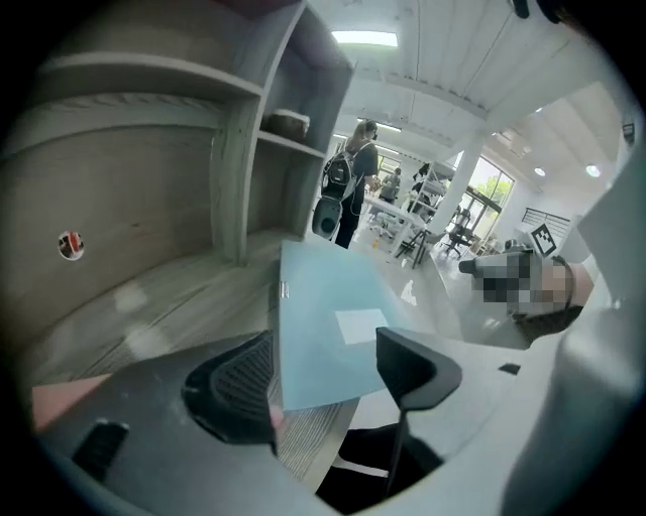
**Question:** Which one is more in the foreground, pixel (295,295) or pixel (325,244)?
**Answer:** pixel (295,295)

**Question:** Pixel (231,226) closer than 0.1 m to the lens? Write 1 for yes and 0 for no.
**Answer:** 0

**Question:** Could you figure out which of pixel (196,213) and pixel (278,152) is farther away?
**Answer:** pixel (278,152)

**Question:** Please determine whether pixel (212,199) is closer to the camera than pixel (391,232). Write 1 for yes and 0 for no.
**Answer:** 1

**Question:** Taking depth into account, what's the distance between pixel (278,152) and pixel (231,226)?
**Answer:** 0.27 m

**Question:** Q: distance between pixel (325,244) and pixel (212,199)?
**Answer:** 0.37 m

